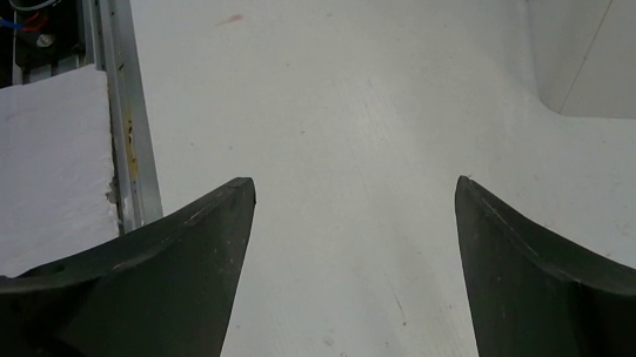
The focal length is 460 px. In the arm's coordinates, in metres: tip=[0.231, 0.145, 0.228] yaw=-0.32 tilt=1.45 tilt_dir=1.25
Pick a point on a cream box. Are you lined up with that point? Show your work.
Cream box: at (631, 4)
Going straight down, the gripper lands at: (382, 321)
Gap right in the picture ≈ 0.165 m
Gap up in the picture ≈ 0.160 m
Picture right, in the arm's axes = (cos(yaw), sin(yaw)) = (cos(-0.32), sin(-0.32)) = (0.949, -0.315)
Picture up, in the arm's axes = (-sin(yaw), cos(yaw)) = (0.315, 0.949)
Move = gap right × picture right + gap up × picture up = 0.165 × (0.949, -0.315) + 0.160 × (0.315, 0.949) = (0.207, 0.100) m
Target = tip + move = (0.231, 0.145) + (0.207, 0.100) = (0.438, 0.245) m
Length of the move = √(0.207² + 0.100²) = 0.230 m
Lined up (within 0.02 m)? 0.230 ≥ 0.02, so no
